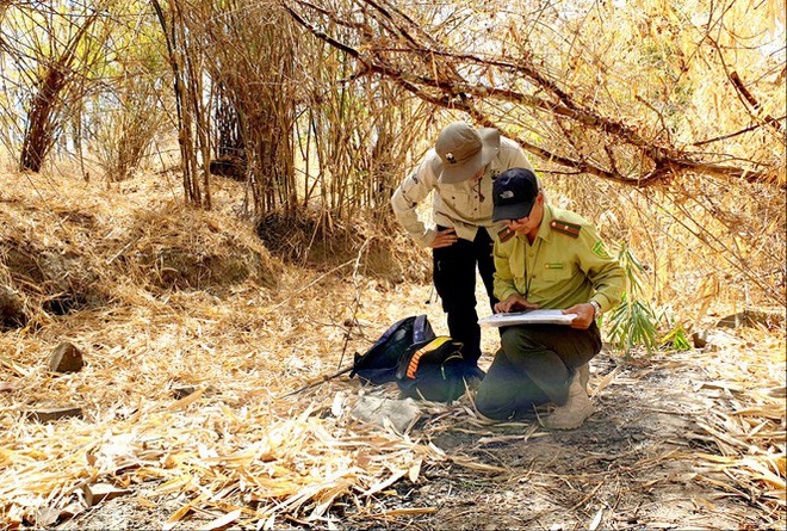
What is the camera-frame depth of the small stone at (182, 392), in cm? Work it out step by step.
Edges: (171, 394), (196, 390)
Real span parallel to the image plane ≈ 10.7 cm
Span in the image = sqrt((196 - 171)^2 + (394 - 390)^2) = 25 px
Focal length ≈ 720 px
Distance = focal length * real span / span in the image = 720 * 10.7 / 25 = 308.2 cm
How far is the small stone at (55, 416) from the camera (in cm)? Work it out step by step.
Edges: (26, 416), (82, 413)
Real span parallel to the image plane ≈ 22.2 cm
Span in the image = sqrt((82 - 26)^2 + (416 - 413)^2) = 56 px
Distance = focal length * real span / span in the image = 720 * 22.2 / 56 = 285.4 cm
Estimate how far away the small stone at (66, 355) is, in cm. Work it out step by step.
Edges: (48, 362), (84, 361)
Real span parallel to the image plane ≈ 16.5 cm
Span in the image = sqrt((84 - 48)^2 + (362 - 361)^2) = 36 px
Distance = focal length * real span / span in the image = 720 * 16.5 / 36 = 330.0 cm
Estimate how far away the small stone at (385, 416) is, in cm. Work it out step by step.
Edges: (356, 402), (418, 418)
Real span parallel to the image plane ≈ 24.3 cm
Span in the image = sqrt((418 - 356)^2 + (418 - 402)^2) = 64 px
Distance = focal length * real span / span in the image = 720 * 24.3 / 64 = 273.4 cm
